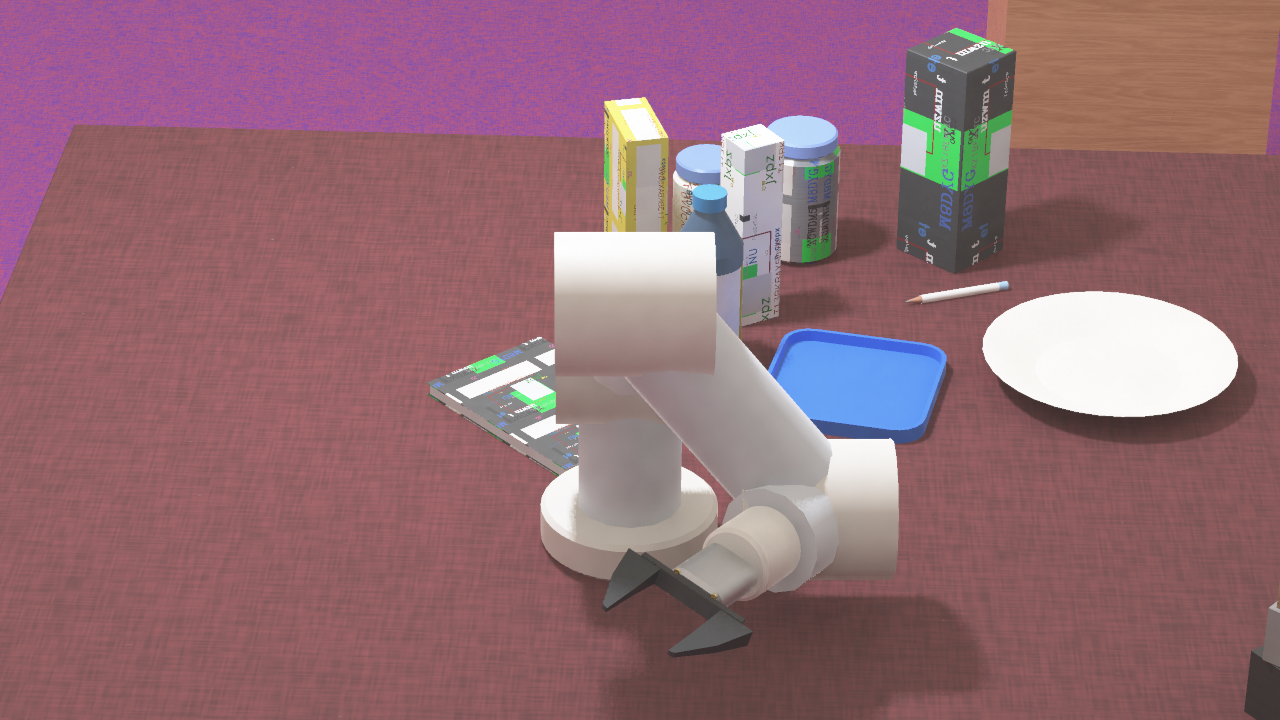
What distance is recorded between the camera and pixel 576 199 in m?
3.304

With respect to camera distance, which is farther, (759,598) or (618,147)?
(618,147)

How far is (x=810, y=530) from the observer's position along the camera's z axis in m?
2.565

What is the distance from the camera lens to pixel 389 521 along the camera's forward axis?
110.16 inches

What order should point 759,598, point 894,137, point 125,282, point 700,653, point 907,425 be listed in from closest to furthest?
point 700,653
point 759,598
point 907,425
point 125,282
point 894,137

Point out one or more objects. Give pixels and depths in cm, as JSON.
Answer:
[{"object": "pen", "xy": [960, 292], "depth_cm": 313.5}]

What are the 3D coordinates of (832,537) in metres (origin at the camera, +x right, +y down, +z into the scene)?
(0.145, 0.134, 2.587)

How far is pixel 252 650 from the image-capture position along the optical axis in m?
2.636

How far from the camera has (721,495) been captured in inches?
111.72

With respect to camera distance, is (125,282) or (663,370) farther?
(125,282)

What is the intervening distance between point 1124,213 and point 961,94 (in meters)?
0.283

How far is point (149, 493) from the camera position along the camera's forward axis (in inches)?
111.50

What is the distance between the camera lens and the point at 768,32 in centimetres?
529.1

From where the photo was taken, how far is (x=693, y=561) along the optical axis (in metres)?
2.516

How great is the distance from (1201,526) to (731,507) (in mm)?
441

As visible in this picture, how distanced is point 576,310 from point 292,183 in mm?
892

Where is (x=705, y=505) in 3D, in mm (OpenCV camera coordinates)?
(53, 117, 2758)

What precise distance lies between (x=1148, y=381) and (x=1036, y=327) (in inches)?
4.76
